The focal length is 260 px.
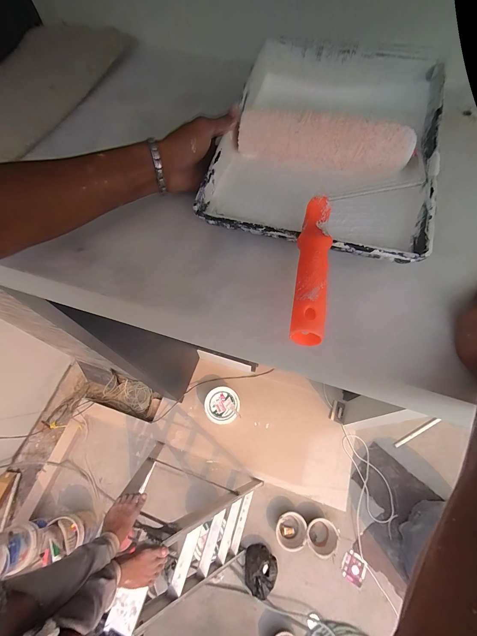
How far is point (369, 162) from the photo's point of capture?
0.364 meters

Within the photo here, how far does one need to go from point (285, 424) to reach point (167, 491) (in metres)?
1.207

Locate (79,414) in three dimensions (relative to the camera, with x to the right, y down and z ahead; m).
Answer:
(-1.397, 0.850, 2.310)

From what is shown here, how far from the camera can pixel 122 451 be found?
234.7 centimetres

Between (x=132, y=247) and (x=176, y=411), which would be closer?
(x=132, y=247)

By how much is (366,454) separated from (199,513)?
179.4cm

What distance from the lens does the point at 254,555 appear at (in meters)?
2.025

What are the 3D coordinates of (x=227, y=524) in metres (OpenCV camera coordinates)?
(-0.073, 1.331, 1.695)

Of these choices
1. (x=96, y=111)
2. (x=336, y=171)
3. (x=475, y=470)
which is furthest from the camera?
(x=96, y=111)

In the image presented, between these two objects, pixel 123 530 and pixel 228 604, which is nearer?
pixel 123 530

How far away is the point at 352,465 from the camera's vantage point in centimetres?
233.4

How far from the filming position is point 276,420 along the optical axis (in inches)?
99.40

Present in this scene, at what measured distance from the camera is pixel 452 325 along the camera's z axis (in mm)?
295

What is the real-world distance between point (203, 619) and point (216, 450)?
3.364 feet

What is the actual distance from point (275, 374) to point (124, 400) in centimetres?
150.3

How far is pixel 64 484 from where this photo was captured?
220.8 centimetres

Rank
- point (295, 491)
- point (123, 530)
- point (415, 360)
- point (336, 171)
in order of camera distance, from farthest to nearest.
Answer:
point (295, 491), point (123, 530), point (336, 171), point (415, 360)

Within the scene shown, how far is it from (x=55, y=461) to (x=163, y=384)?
1.050 m

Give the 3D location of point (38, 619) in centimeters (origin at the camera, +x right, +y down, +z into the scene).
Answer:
(-45.2, 68.0, 59.5)

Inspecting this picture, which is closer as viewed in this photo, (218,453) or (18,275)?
(18,275)

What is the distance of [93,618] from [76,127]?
112.2 centimetres

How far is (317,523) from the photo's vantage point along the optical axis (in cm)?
210.1

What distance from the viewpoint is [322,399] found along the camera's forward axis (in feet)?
8.415
